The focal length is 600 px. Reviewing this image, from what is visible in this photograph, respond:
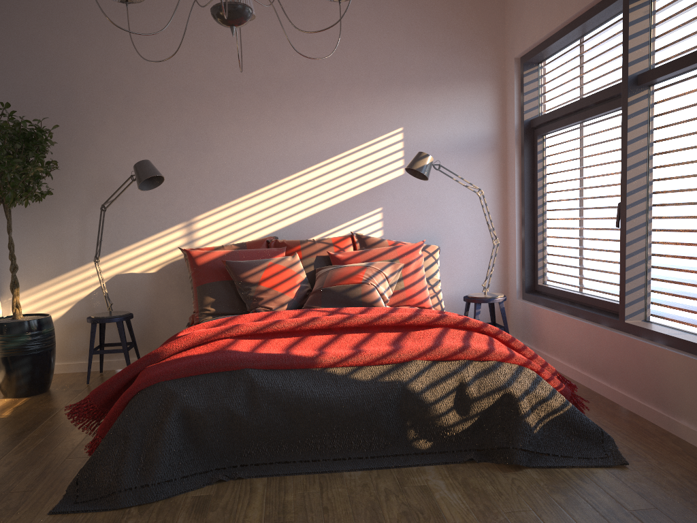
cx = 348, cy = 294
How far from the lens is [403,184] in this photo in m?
5.01

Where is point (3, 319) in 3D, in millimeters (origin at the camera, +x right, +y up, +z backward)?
(-2436, -176, -4250)

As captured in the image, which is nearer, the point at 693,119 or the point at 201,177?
the point at 693,119

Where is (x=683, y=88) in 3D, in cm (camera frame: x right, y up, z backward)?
(171, 105, -308)

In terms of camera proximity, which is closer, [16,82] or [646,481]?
[646,481]

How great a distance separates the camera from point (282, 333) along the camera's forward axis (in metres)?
3.11

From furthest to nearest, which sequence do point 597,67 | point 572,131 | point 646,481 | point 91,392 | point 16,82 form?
1. point 16,82
2. point 572,131
3. point 597,67
4. point 91,392
5. point 646,481

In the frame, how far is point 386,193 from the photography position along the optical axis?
197 inches

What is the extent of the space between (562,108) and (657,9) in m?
1.05

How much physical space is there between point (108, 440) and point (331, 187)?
292 cm

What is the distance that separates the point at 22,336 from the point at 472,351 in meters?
3.06

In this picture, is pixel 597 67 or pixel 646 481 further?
pixel 597 67

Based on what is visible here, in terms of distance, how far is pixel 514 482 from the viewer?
2.55 metres

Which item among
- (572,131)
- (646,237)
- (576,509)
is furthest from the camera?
(572,131)

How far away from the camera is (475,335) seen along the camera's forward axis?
122 inches

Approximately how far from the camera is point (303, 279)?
4358mm

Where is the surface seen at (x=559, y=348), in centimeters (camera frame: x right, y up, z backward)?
(150, -38, -426)

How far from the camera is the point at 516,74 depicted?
4.81 m

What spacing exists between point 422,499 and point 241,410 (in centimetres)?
88

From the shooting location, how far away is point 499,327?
4.85 meters

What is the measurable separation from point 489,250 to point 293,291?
1.90 m

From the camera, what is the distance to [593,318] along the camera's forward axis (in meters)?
3.86

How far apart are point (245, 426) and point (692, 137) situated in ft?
8.56
